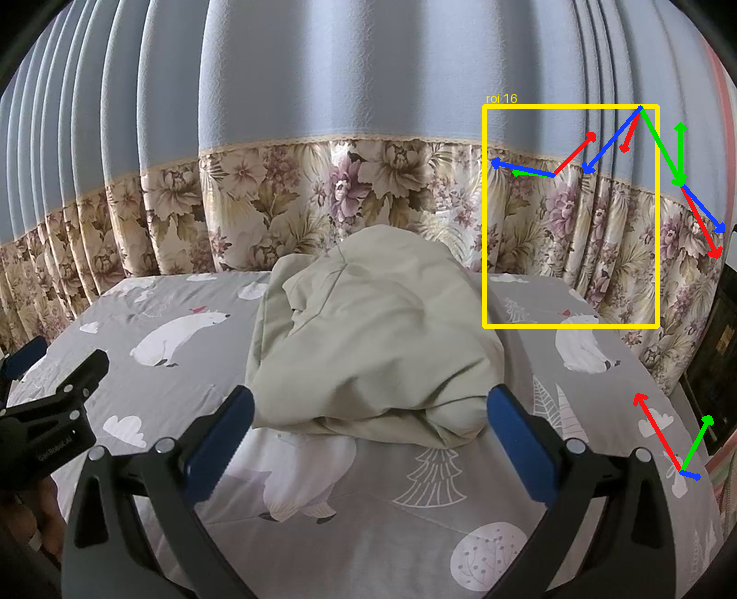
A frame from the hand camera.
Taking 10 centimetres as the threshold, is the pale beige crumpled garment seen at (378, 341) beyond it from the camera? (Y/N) Y
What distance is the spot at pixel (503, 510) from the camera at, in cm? approx. 14.6 centimetres
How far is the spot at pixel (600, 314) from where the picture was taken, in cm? approx. 61.2 centimetres
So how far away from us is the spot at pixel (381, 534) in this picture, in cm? approx. 14.2 centimetres
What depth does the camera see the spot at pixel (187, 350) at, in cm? approx. 31.0 centimetres
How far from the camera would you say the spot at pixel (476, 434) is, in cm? approx. 20.4 centimetres
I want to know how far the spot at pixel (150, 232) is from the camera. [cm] approx. 47.8 centimetres
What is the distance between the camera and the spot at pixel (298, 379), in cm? approx. 19.0 centimetres
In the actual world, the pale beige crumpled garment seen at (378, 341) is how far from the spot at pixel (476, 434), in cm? approx. 11.6 centimetres
